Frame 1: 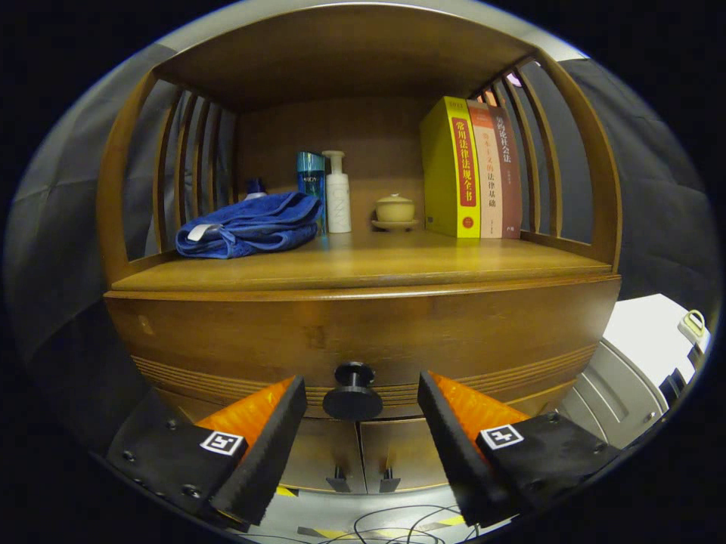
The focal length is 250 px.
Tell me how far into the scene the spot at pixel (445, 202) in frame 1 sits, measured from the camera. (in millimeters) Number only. 372
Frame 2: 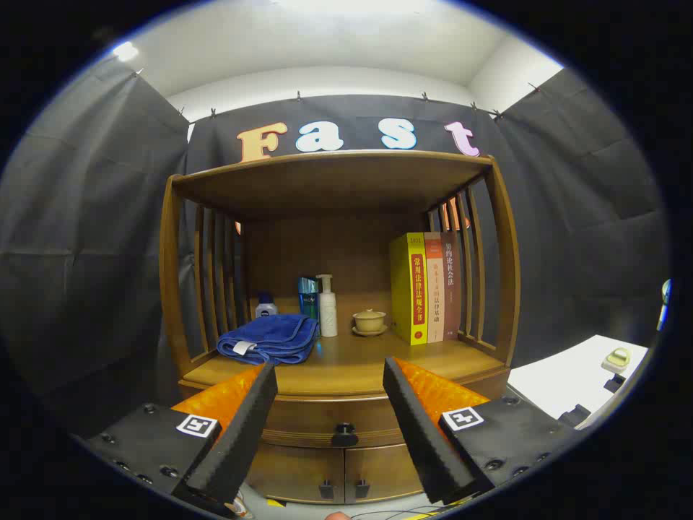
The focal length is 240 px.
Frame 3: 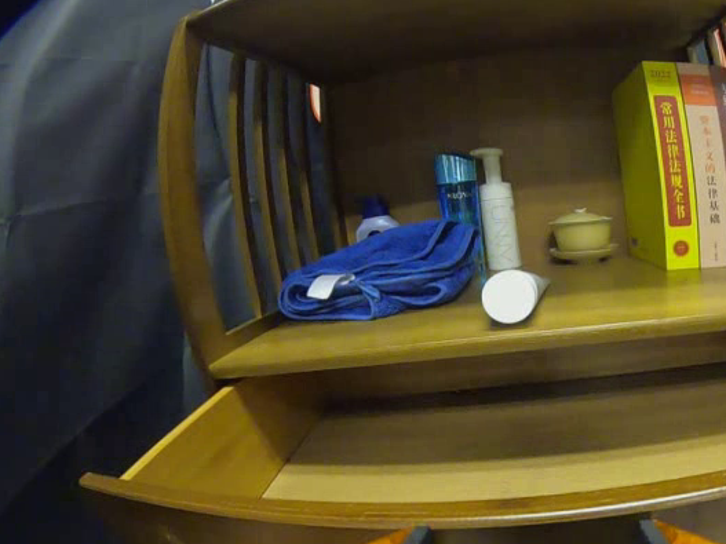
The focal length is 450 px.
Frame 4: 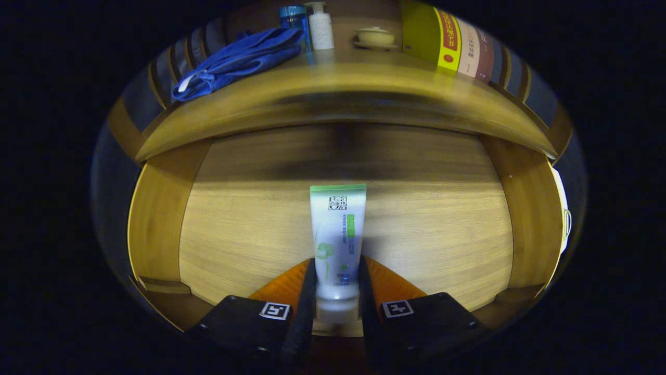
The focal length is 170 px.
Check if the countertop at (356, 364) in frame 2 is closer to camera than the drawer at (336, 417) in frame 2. Nope
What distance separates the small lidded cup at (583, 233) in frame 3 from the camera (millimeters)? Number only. 492
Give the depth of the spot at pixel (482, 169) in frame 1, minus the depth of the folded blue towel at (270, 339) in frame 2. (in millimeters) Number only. -88
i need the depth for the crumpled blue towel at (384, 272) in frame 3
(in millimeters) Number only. 410
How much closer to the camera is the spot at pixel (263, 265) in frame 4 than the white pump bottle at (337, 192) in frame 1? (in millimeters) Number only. 280
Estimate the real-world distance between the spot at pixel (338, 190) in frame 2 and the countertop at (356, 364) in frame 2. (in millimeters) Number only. 393
